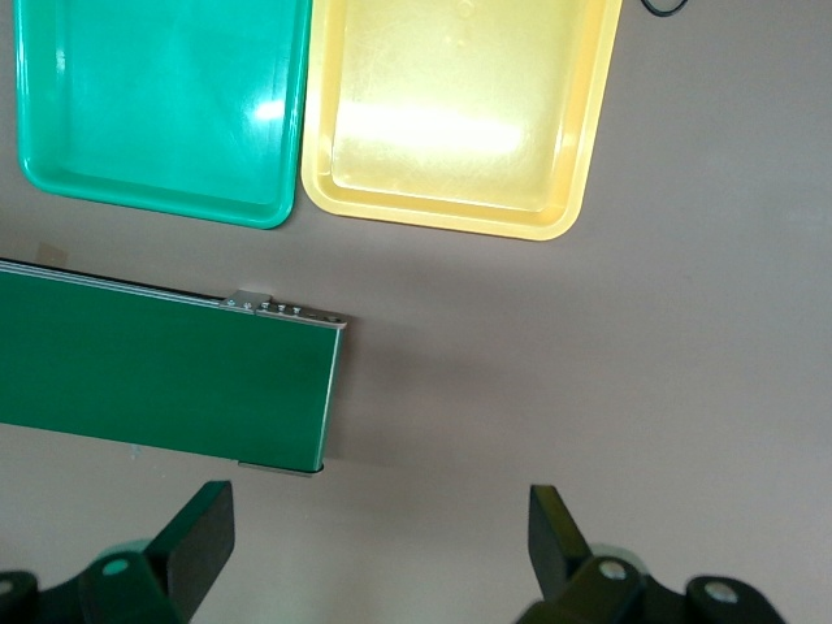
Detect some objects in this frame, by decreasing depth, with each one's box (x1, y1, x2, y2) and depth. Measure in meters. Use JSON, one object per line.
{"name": "yellow plastic tray", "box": [302, 0, 621, 240], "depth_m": 0.480}
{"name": "green plastic tray", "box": [14, 0, 311, 228], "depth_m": 0.472}
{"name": "green plastic tray", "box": [0, 260, 346, 473], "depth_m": 0.468}

